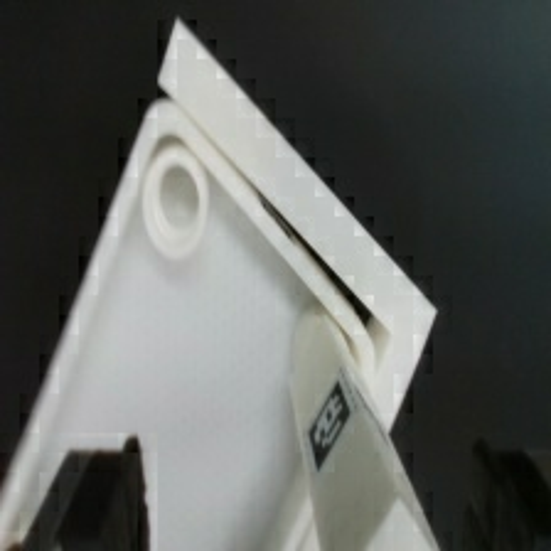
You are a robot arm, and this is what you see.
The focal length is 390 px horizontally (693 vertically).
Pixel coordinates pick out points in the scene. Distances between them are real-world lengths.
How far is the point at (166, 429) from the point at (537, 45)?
27.1 cm
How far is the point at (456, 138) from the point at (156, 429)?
21.6 cm
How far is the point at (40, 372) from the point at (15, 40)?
10.8 cm
